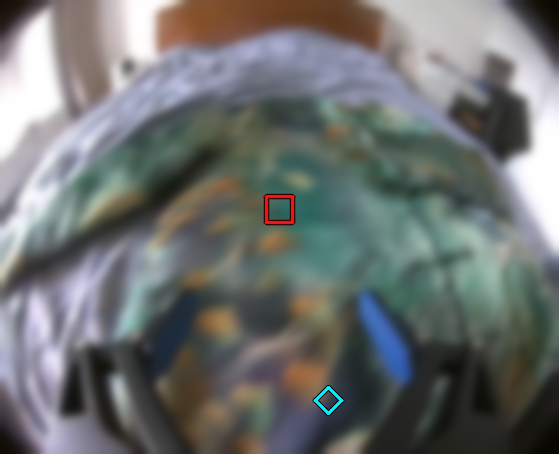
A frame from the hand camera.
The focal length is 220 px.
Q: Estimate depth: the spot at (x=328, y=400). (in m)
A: 0.097
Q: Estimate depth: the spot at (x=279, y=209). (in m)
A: 0.191
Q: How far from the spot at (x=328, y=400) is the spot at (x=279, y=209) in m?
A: 0.155
